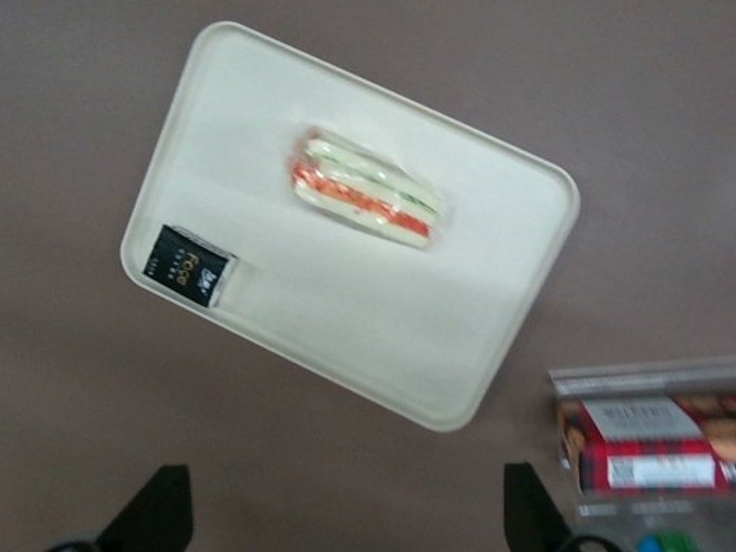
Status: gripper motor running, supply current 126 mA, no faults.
Q1. Estimate, in the real 3D scene, the distance from the red biscuit box @ (699, 443) to the small black packet @ (189, 265).
A1. 0.447 meters

Q2. Identify whichever of the cream tray @ (394, 328) and the sandwich @ (363, 192) lies farther from the camera.
A2. the cream tray

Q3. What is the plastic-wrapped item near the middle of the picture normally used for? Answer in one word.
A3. Eating

Q4. Checking: how far is the spot at pixel (316, 264) from my camera right now?
A4. 0.516 meters

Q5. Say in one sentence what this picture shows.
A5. A wrapped sandwich and a small black packet sit on a pale tray, with a clear container holding a red package off to the side.

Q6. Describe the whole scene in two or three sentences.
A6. A pale rectangular tray with rounded corners lies at an angle on a brownish surface, holding a wrapped sandwich and a small dark packet. At the lower right, a clear container holds a red package with white labels. Two black gripper fingers reach in from the bottom edge.

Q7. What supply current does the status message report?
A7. The reported supply current is 126 mA.

